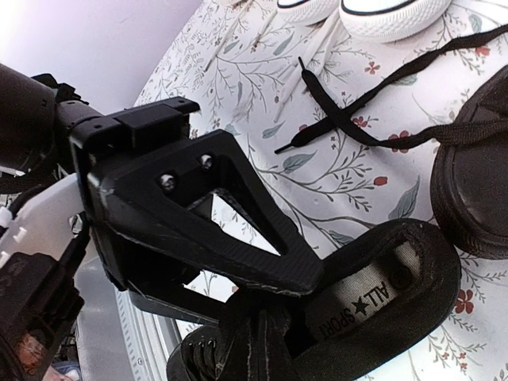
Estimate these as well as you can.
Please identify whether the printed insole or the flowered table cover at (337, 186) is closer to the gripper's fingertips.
the printed insole
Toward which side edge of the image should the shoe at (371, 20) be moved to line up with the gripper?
left
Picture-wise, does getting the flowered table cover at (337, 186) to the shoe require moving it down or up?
up
